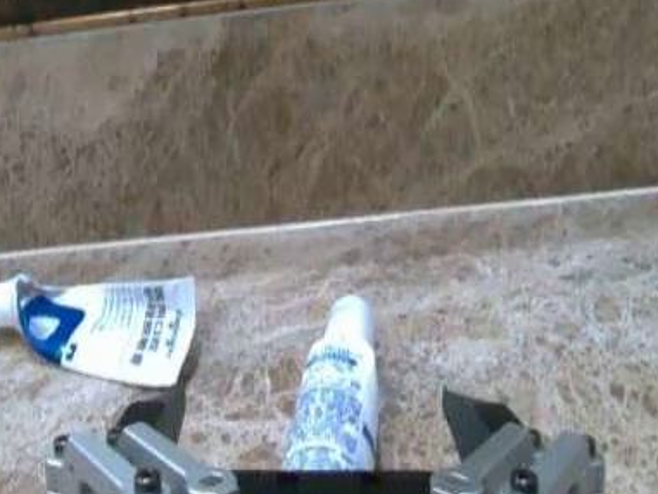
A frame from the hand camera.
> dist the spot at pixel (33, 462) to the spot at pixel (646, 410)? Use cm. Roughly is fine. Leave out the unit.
30
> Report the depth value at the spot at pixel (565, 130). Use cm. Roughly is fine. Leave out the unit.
41
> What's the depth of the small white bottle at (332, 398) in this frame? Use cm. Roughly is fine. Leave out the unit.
25
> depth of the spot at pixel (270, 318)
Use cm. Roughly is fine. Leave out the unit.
35
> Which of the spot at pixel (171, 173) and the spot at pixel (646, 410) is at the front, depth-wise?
spot at pixel (646, 410)
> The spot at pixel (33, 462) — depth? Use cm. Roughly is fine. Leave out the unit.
28
